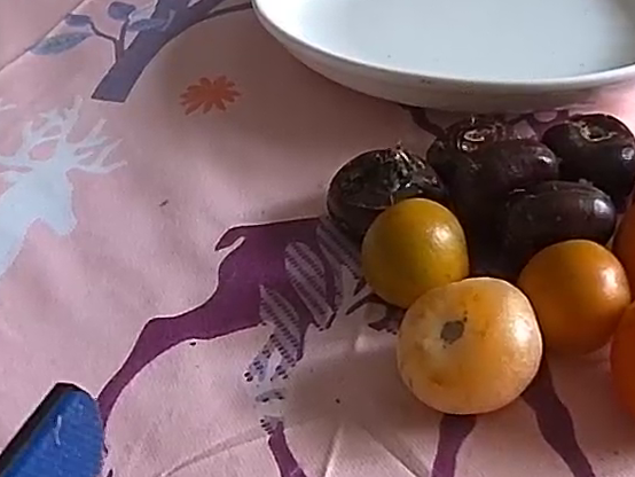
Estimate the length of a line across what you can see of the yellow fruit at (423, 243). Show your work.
Real size ≈ 3.6 cm
Edges: (362, 274), (460, 225)
Apparent size = √((460 - 362)² + (274 - 225)²) = 110 px
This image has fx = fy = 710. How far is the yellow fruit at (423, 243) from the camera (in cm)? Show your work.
Depth = focal length × real size / apparent size = 710 × 3.6 / 110 = 23.2 cm
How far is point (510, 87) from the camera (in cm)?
28.2
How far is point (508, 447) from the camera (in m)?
0.201
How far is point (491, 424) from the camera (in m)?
0.208
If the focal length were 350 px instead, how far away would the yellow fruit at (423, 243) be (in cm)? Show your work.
Depth = focal length × real size / apparent size = 350 × 3.6 / 110 = 11.5 cm
